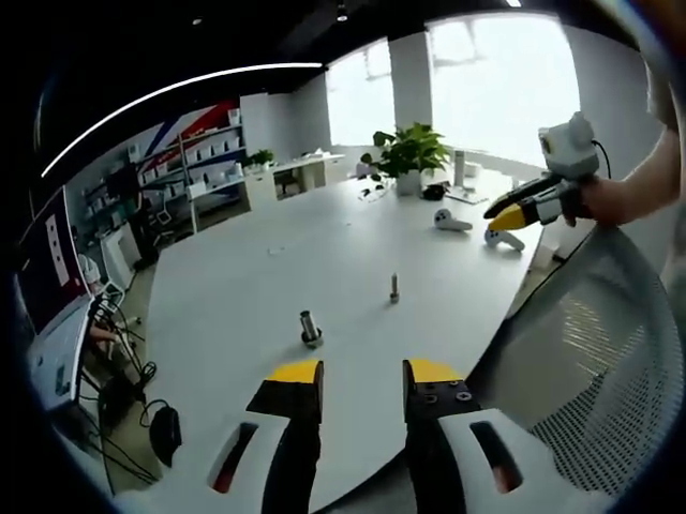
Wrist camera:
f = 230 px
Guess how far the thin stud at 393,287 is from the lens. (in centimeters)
Around 43.0 cm.

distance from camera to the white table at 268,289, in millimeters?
Roughly 502 mm.

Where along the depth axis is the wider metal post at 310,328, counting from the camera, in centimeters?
The camera is 34.0 cm from the wider metal post at 310,328.

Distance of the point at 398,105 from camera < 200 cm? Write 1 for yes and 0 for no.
0

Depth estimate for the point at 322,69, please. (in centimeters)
Approximately 362.5 cm.

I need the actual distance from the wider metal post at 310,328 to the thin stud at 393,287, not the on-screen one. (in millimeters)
I get 178 mm.

